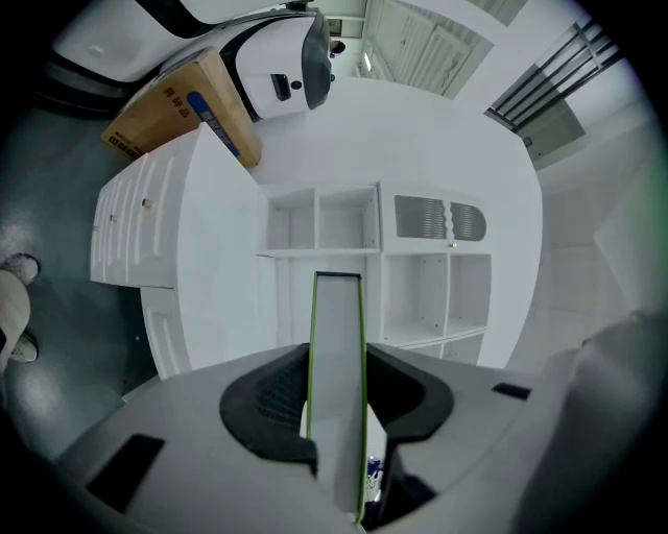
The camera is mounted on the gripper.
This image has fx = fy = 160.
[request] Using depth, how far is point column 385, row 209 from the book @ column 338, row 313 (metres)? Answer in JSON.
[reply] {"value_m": 0.592}
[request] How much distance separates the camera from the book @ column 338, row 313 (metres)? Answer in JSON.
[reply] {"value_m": 0.106}
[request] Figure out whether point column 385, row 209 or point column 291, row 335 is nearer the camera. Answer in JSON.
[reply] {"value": "point column 385, row 209"}
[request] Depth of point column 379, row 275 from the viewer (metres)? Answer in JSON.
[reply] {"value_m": 0.635}
